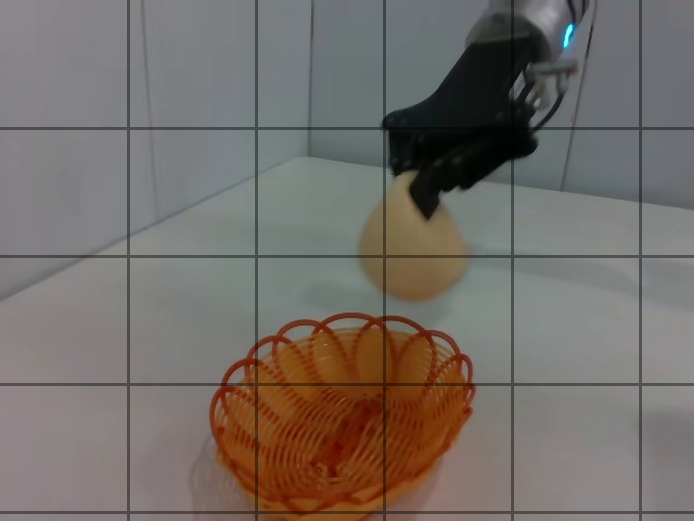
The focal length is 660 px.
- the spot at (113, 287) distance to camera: 543mm
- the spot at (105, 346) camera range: 456mm
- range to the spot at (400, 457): 345mm
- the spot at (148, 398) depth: 404mm
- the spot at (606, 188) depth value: 859mm
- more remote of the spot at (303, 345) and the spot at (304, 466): The spot at (303, 345)
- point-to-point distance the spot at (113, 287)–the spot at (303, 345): 217mm
